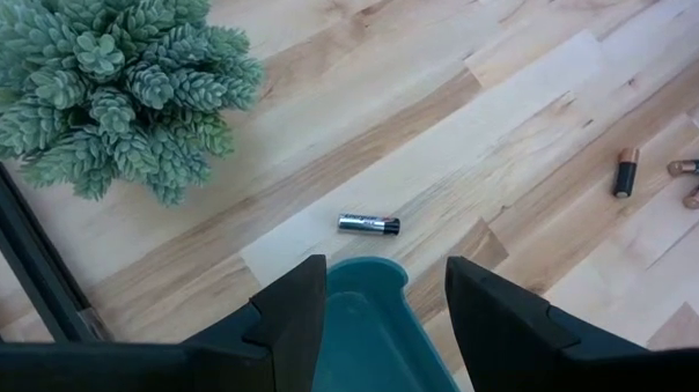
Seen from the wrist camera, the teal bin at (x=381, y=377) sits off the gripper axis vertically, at 16.1 cm down.
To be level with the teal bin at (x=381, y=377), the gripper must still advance 12.8 cm.
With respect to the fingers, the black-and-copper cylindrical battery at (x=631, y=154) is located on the right.
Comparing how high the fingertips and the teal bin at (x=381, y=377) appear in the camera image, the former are higher.
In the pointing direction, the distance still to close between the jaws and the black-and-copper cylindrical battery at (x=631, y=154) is 26.0 cm.
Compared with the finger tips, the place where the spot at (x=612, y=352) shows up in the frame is lower.
